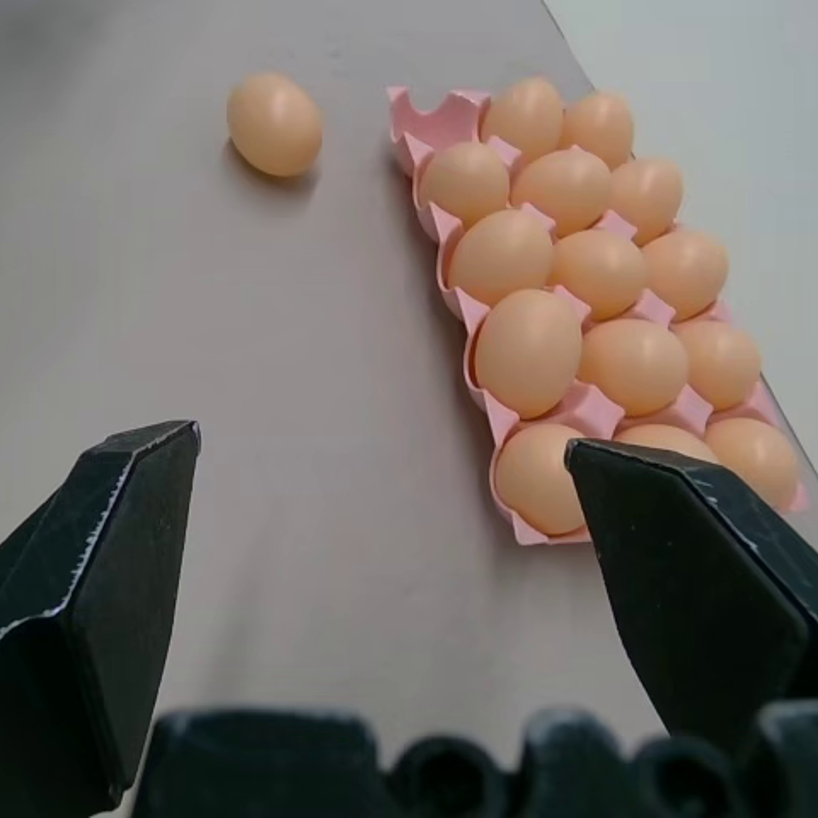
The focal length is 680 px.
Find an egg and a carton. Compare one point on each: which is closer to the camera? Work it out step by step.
Egg: pixel (276, 123), depth ≈ 28.3 cm
Carton: pixel (421, 116), depth ≈ 33.5 cm
Depths: 28.3 < 33.5
Closer: egg
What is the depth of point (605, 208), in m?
0.309
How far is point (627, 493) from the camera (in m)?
0.086
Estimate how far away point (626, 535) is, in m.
0.087
